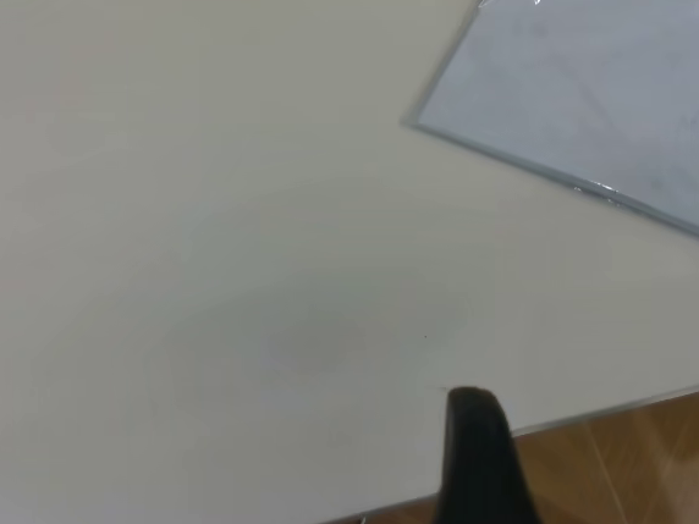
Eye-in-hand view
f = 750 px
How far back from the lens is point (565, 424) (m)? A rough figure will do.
0.46 meters
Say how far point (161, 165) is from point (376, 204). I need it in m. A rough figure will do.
0.16 meters
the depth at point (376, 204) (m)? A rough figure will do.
0.53 meters
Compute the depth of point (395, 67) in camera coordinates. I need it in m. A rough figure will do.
0.59 meters
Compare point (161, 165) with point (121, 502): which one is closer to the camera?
point (121, 502)
